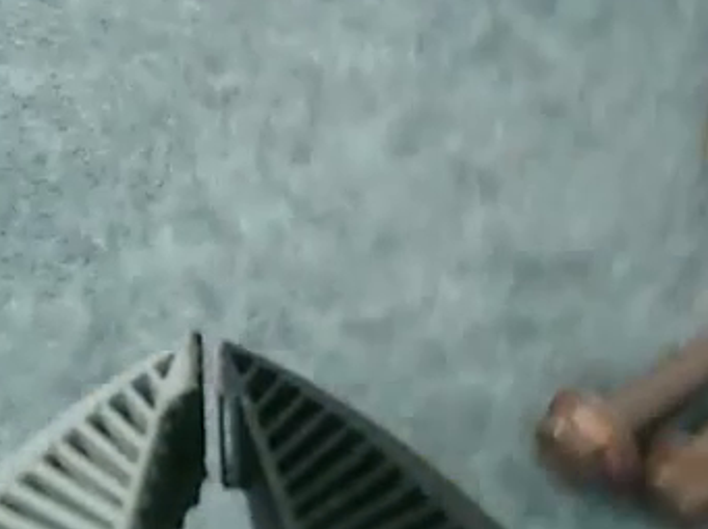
less depth (the spot at (69, 347) vs the spot at (609, 121)): the spot at (69, 347)
lens-to-spot at (561, 285) distance: 7.9 inches
the spot at (545, 90) distance from viewpoint: 8.9 inches
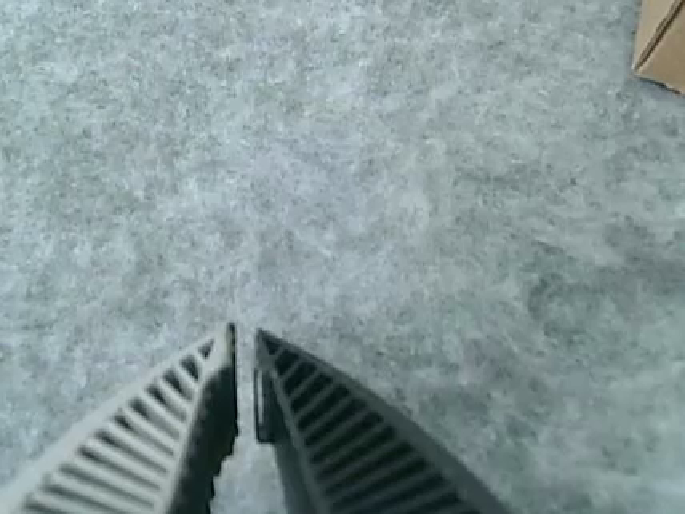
less depth (the spot at (40, 76) vs the spot at (658, 354)): the spot at (658, 354)
lens-to-spot at (20, 104) distance: 7.7 inches
the spot at (669, 208) distance from viewpoint: 7.3 inches
